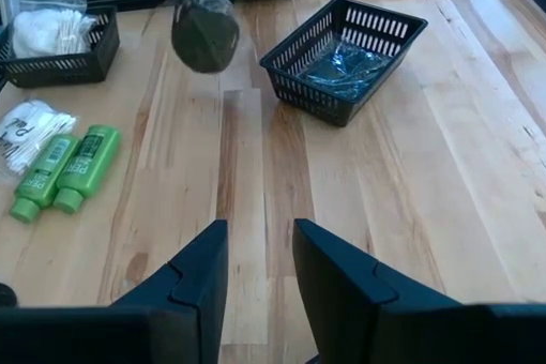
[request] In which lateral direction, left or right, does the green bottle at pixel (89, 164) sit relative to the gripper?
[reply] left
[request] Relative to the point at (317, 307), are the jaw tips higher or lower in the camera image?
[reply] higher
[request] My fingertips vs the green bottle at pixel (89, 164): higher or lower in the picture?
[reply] lower
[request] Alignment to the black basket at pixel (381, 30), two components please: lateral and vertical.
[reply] 6.3 inches to the right, then 2.7 inches up
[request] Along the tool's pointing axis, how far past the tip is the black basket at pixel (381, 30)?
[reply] about 13.2 inches
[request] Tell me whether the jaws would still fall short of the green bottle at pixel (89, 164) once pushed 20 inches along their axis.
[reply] no
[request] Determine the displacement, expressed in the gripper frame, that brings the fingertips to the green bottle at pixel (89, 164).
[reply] 6.0 inches to the left, then 2.3 inches down, then 8.9 inches forward
